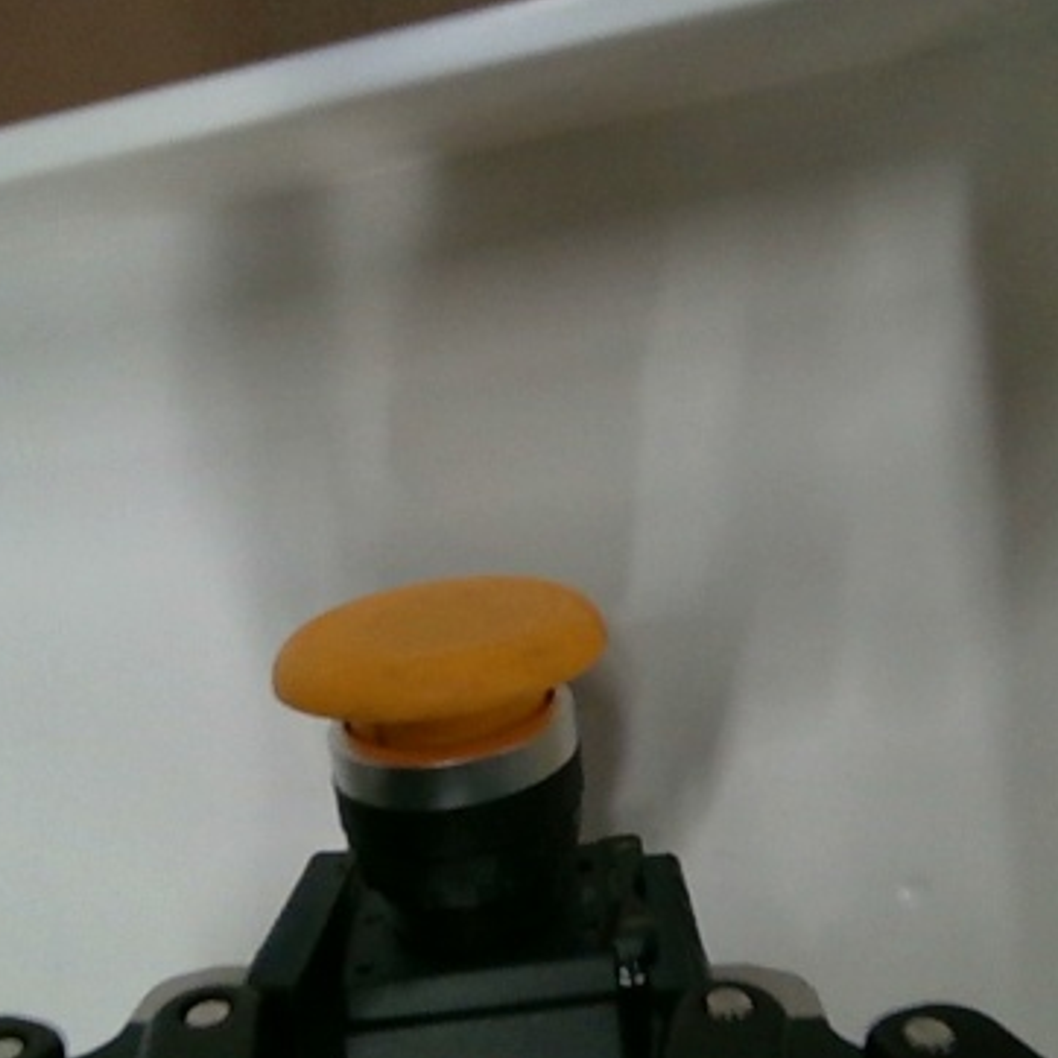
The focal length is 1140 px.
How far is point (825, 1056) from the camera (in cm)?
11.3
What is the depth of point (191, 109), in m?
0.104
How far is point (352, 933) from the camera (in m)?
0.139
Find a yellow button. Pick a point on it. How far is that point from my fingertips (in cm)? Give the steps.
Where the fingertips would meet: pixel (492, 910), depth ≈ 16.4 cm
Yellow button: pixel (428, 667), depth ≈ 12.2 cm
Ahead = object depth - fingertip depth = 12.2 - 16.4 = -4.2 cm
Right of the fingertips ≈ -0.4 cm
Down from the fingertips ≈ -4.1 cm
Straight-line distance = sqrt(ahead^2 + right^2 + down^2) = sqrt((-4.2)^2 + (-0.4)^2 + (-4.1)^2) = 5.9 cm
